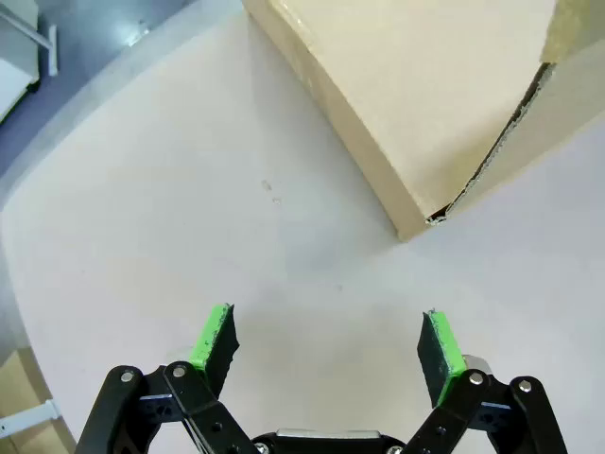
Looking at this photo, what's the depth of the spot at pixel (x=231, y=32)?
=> 10.9 inches
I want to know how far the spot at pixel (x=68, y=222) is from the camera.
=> 11.3 inches
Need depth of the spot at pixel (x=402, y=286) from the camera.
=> 9.2 inches
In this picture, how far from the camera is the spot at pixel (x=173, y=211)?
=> 10.5 inches
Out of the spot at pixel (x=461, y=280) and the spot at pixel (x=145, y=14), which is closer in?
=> the spot at pixel (x=461, y=280)
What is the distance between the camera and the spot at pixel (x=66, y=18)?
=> 56.4 inches
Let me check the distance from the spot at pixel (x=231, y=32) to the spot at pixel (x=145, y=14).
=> 59.7 inches
